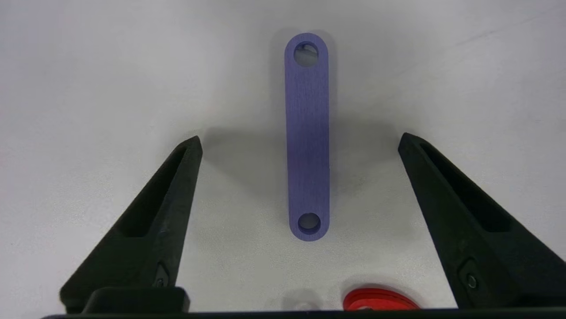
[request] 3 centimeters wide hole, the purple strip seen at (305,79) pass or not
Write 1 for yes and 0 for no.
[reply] 1
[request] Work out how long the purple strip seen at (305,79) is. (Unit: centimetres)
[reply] 8.8
